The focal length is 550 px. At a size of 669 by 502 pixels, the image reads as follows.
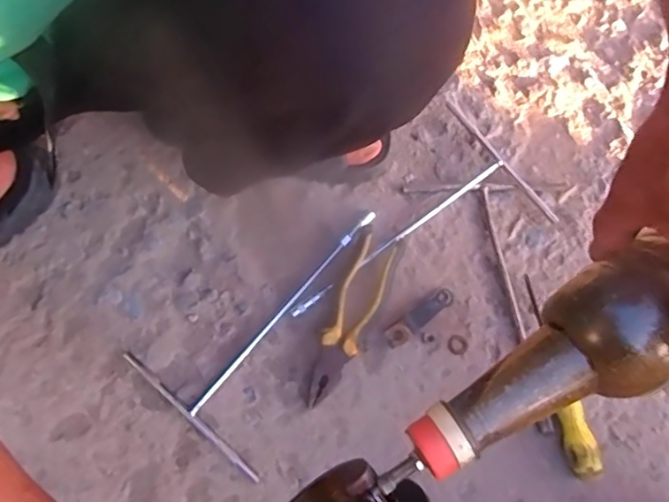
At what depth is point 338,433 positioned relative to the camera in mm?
560

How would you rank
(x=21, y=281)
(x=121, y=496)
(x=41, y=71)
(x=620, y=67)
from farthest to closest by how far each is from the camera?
(x=620, y=67)
(x=21, y=281)
(x=121, y=496)
(x=41, y=71)

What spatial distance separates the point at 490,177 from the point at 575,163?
11.0 cm

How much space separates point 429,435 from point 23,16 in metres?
0.301

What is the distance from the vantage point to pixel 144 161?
2.079ft

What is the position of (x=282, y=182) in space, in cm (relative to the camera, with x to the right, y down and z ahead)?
(-6.1, -8.0, 63.2)

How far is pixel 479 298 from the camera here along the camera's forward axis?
0.600 m

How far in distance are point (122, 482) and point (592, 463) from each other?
0.456 meters

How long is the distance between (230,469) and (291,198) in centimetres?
29.4

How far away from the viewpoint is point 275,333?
0.585 metres

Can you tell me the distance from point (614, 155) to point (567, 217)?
0.334 feet

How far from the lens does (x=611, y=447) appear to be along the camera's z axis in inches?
22.05

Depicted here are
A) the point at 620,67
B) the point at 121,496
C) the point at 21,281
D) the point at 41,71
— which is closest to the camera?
the point at 41,71

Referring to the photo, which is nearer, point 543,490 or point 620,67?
point 543,490

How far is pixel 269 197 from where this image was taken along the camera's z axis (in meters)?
0.627

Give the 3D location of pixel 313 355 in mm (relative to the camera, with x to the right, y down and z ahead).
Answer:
(-22, 108, 570)

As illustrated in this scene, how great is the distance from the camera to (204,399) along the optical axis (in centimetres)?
56.6

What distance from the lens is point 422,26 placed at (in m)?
0.258

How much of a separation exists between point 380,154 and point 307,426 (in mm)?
303

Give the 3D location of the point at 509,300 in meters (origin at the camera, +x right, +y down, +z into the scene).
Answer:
(0.189, 0.054, 0.596)

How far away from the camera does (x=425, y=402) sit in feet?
1.861

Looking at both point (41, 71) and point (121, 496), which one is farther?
point (121, 496)

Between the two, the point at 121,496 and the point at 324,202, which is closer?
the point at 121,496
